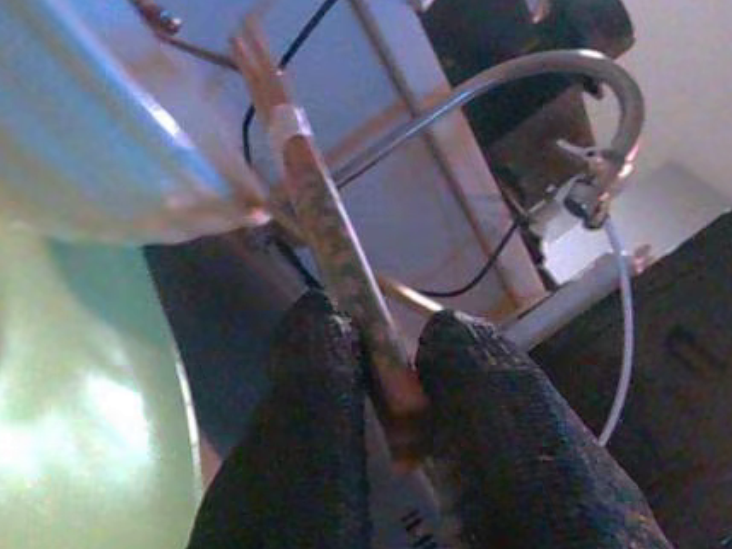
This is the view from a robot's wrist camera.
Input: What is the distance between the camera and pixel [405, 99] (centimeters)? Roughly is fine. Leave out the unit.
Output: 65
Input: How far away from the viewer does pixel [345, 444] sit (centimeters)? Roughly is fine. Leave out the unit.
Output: 7
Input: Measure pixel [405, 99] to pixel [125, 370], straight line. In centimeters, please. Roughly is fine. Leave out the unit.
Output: 49
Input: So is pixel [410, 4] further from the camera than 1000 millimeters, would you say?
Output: Nope.
